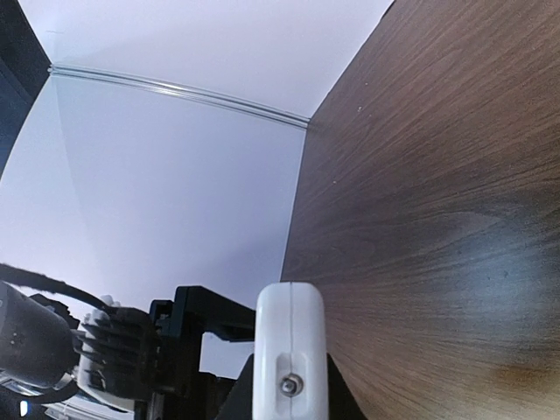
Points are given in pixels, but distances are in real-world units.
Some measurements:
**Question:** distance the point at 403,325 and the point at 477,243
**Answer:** 10.8 centimeters or so.

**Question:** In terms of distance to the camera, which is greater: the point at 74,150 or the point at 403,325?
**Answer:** The point at 74,150 is deeper.

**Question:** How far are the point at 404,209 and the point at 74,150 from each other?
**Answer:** I get 89.0 centimeters.

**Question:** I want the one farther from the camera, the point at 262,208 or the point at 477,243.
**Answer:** The point at 262,208, by depth.

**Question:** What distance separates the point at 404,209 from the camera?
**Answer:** It's 30.4 centimeters away.

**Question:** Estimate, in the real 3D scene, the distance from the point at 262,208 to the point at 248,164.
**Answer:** Just about 13.6 centimeters.

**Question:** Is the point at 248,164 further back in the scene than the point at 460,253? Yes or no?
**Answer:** Yes

